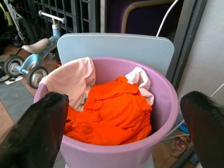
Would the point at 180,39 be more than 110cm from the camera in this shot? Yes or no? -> No
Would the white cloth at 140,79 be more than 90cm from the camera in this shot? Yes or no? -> No
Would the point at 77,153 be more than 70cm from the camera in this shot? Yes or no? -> No
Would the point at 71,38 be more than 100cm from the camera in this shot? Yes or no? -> No
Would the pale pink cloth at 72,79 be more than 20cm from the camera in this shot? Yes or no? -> Yes
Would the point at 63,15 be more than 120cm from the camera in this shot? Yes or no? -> Yes
